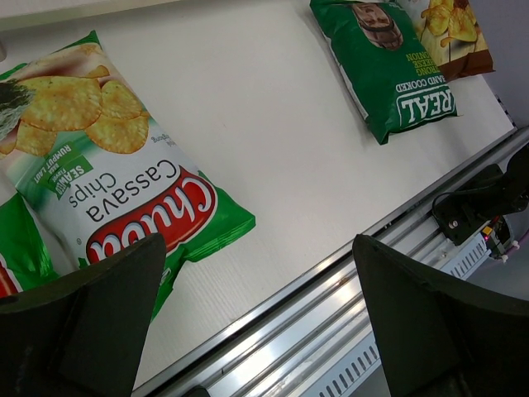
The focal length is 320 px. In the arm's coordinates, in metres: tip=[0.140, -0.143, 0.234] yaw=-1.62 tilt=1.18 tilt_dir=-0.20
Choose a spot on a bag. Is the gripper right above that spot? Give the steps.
Bag: at (97, 169)
Spot straight below the gripper: (190, 274)
Gap right in the image ≈ -0.095 m
Gap up in the image ≈ 0.077 m
Image right, in the arm's axes = (cos(yaw), sin(yaw)) = (cos(-1.62), sin(-1.62)) = (-0.049, -0.999)
Image up, in the arm's axes = (-sin(yaw), cos(yaw)) = (0.999, -0.049)
Move = gap right · image right + gap up · image up = -0.095 · (-0.049, -0.999) + 0.077 · (0.999, -0.049) = (0.082, 0.091) m
New position = tip + move = (0.140, -0.143) + (0.082, 0.091) = (0.222, -0.052) m
Length of the move = √(0.082² + 0.091²) = 0.122 m
Lined up (within 0.02 m)? 0.122 ≥ 0.02, so no
